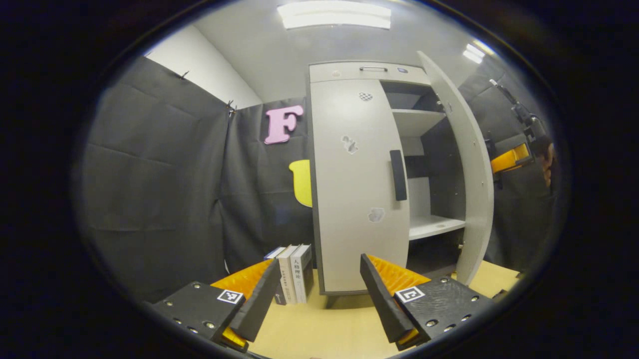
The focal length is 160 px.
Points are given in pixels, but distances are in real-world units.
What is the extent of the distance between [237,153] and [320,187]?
819 millimetres

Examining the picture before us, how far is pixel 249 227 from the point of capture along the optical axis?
94.2cm

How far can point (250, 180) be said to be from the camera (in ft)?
3.23

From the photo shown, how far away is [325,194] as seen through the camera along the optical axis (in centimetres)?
42.4

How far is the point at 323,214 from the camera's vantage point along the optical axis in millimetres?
419

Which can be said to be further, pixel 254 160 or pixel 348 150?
pixel 254 160

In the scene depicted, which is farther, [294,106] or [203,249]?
[294,106]

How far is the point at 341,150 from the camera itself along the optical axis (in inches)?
16.85

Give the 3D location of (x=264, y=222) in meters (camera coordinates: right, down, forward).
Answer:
(-0.345, 0.293, 0.951)

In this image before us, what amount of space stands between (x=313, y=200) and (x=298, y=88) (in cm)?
239.9

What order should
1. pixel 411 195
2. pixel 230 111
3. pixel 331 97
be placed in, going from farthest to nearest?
1. pixel 230 111
2. pixel 411 195
3. pixel 331 97

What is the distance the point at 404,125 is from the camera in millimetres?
539

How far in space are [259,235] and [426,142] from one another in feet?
3.72

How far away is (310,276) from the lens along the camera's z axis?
1.895 feet

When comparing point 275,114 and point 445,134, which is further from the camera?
point 275,114

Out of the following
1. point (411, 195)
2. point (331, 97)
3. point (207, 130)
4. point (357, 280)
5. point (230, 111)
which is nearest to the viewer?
point (357, 280)

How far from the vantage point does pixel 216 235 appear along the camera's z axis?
79.9 centimetres

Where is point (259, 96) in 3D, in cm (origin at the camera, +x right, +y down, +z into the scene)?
(-98.8, -161.8, 219.6)

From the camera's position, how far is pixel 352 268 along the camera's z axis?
39.1cm

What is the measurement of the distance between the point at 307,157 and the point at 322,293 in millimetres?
844

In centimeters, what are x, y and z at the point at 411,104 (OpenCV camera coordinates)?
(42.7, -40.5, 56.3)

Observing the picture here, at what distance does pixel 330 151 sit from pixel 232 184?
0.80 meters

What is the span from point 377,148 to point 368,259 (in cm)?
35.8
